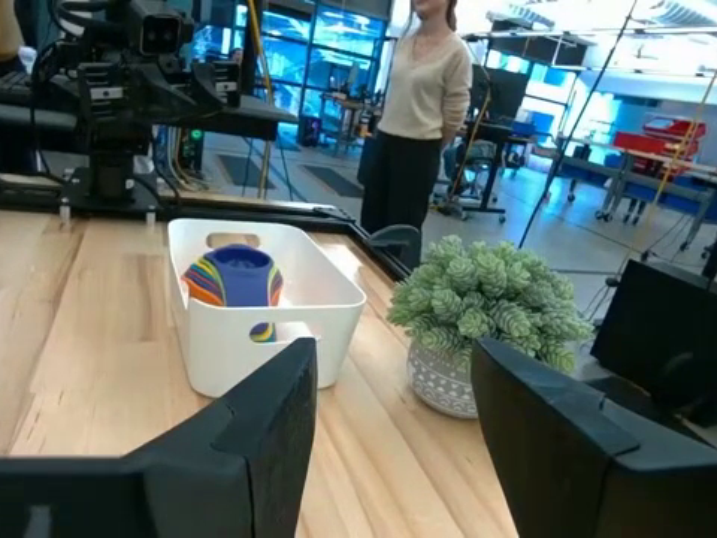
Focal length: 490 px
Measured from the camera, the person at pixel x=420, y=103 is 1.91 m away.
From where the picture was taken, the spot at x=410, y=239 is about 0.76 m away.
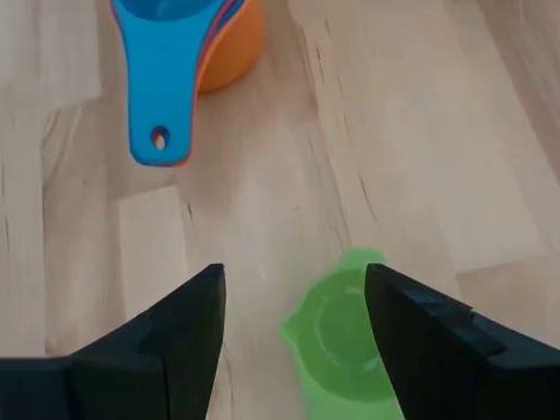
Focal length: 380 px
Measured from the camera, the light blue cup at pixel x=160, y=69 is 0.18 m away.
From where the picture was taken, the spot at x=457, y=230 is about 0.20 m away.
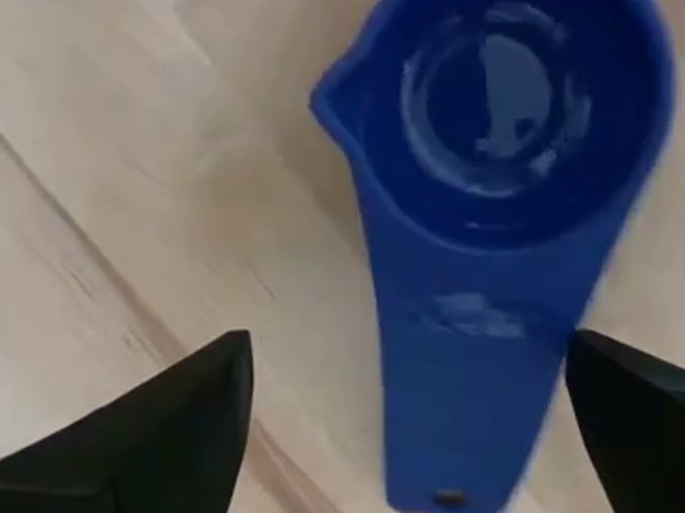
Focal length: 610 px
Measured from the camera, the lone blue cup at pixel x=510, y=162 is 0.11 m away.
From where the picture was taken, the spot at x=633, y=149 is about 0.11 m away.
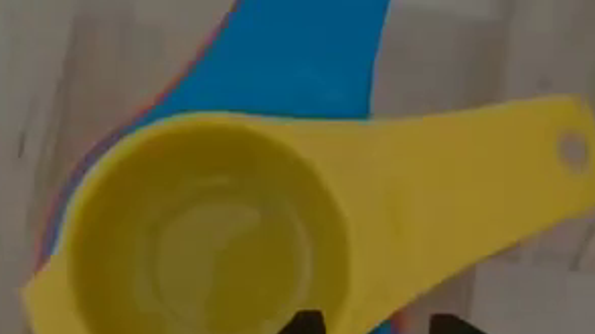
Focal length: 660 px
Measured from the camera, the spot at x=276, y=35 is 0.16 m away.
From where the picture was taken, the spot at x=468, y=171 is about 0.16 m away.
